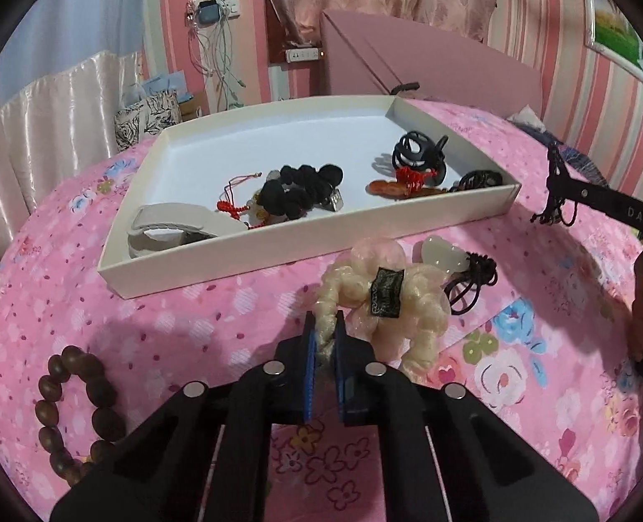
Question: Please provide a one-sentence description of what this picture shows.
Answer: A black two-jawed gripper is positioned at a cream-coloured, bracelet-like item with a black tag on a pink floral cloth, near a shallow white tray of corded and beaded items and a separate dark beaded bracelet.

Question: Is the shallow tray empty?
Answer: No, it is not.

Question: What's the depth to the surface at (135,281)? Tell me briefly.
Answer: It's about 12.5 centimeters away.

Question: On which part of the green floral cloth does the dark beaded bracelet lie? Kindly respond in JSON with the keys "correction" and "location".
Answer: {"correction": "The floral cloth is pink, not green.", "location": "the left side of the cloth"}

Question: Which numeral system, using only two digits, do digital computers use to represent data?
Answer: The binary system

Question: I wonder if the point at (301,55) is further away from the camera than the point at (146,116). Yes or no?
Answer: yes

